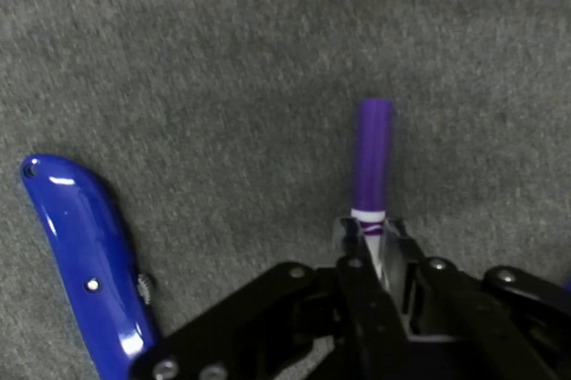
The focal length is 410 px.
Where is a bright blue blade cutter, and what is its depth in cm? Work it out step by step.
Position in the image: (85, 256)
Edge pixels: (63, 284), (134, 257)
Size in pixels = √((134 − 63)² + (284 − 257)²) = 76 px
True size ≈ 3.1 cm
Distance from the camera = focal length × true size / size in pixels = 410 × 3.1 / 76 = 16.7 cm
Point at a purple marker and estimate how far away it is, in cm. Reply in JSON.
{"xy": [373, 155], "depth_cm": 16.6}
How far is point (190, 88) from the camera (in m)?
0.169
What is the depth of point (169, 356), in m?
0.086
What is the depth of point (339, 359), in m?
0.090
